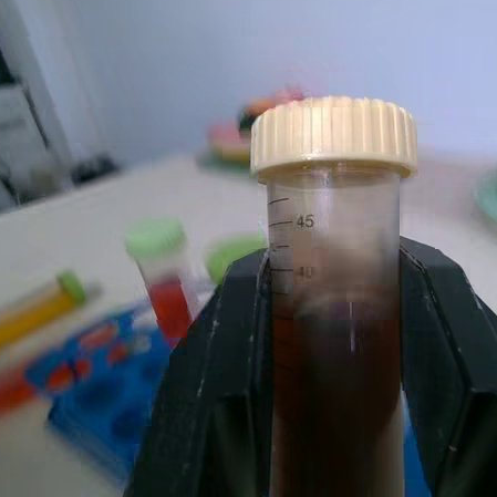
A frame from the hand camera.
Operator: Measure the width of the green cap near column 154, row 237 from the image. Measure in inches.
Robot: Roughly 1.3 inches.
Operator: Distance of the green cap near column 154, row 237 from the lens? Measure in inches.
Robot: 9.9 inches.
